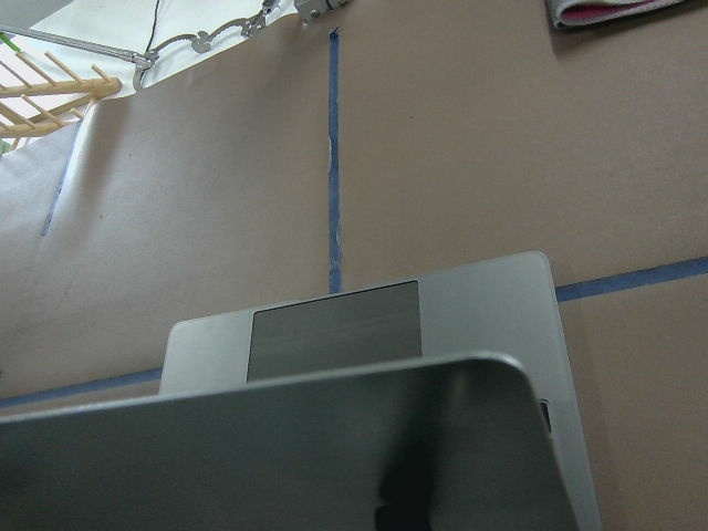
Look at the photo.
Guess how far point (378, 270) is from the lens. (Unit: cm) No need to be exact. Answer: 37
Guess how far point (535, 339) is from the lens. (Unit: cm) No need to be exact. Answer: 30
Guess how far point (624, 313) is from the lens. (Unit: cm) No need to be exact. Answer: 29
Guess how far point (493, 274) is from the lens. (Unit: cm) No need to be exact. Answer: 33
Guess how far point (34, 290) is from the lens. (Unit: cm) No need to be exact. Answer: 57
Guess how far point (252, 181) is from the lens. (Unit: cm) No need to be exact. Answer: 48
